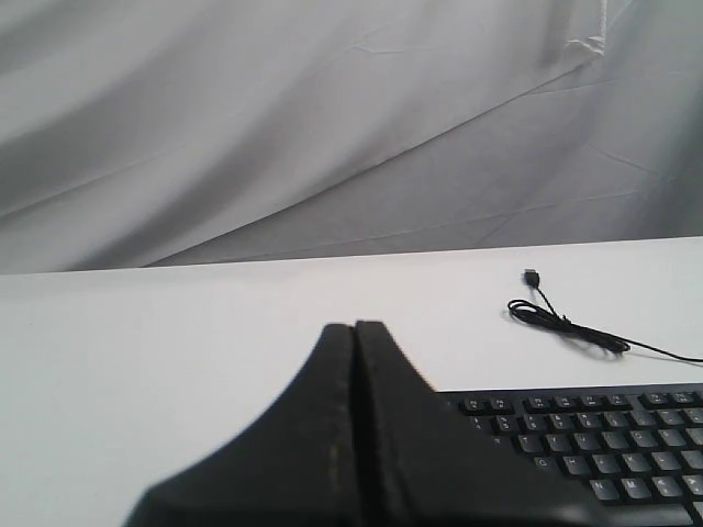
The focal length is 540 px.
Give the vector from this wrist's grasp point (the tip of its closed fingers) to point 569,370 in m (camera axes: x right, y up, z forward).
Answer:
(0.136, -0.050, 0.221)

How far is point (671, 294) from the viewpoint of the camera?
401 millimetres

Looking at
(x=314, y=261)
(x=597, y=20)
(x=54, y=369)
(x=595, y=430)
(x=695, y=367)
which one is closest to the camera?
(x=595, y=430)

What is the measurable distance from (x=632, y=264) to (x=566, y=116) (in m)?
0.297

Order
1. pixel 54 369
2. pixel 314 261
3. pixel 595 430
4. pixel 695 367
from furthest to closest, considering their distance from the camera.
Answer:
1. pixel 314 261
2. pixel 54 369
3. pixel 695 367
4. pixel 595 430

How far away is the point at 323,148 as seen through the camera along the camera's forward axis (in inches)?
27.38

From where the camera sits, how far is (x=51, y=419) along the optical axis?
14.60 inches

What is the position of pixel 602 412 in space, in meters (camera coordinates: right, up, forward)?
(0.128, -0.088, 0.277)

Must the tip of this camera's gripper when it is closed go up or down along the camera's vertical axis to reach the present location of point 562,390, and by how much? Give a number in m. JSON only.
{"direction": "down", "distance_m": 0.050}

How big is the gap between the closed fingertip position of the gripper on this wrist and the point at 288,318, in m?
0.329

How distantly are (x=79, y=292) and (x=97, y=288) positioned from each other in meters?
0.016

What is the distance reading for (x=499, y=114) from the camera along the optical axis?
678 mm

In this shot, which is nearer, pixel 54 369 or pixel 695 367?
pixel 695 367

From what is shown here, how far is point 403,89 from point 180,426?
0.466 m

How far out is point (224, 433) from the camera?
33.9 cm

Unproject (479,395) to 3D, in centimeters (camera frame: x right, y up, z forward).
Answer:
(7.1, -8.6, 29.8)

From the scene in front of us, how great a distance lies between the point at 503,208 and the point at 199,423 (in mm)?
522

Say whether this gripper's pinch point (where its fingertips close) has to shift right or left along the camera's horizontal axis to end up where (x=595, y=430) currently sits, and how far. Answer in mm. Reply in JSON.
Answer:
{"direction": "right", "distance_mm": 119}

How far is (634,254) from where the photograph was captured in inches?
18.02

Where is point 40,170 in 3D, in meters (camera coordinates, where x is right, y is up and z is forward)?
(-0.401, 0.089, 0.708)

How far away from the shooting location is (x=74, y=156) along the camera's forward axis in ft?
2.298

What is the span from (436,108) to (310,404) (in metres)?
0.631

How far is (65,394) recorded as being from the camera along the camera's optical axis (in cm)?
39.3

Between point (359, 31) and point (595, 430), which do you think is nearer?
point (595, 430)

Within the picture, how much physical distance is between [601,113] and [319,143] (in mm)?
355

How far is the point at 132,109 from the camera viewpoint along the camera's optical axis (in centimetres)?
67.3

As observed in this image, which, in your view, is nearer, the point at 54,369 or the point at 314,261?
the point at 54,369
